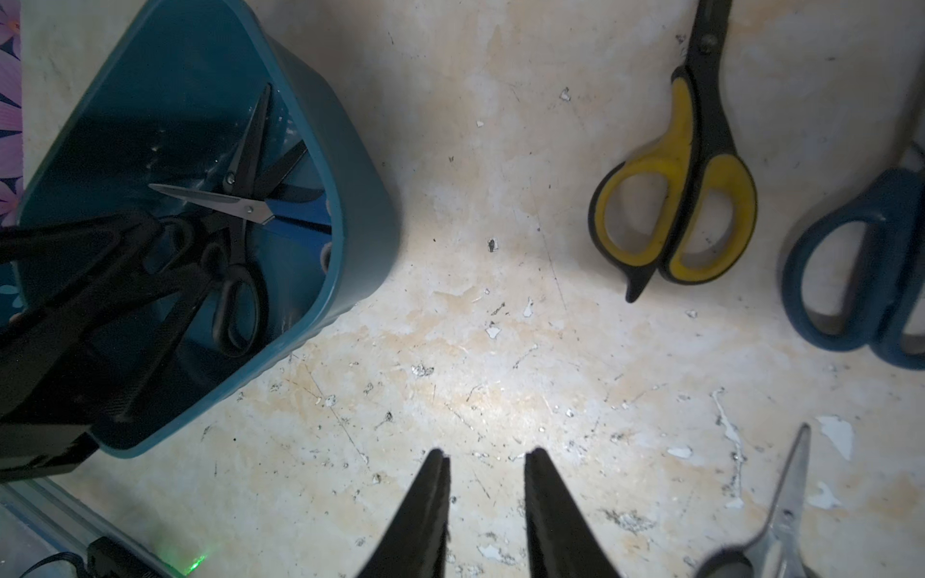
(1) Which side should I shove the blue handle @ (310, 211) from, left or right, so it slides out of the frame across the more distant side edge?
Solution: left
(2) From the camera's view, if the gripper moved a little leftward, would the space between it and the blue handle @ (310, 211) get larger or smaller?
Solution: smaller
(3) If the two vertical halves of the frame changed places, would the scissors @ (692, 155) be found to the right of the centre line?
Solution: no
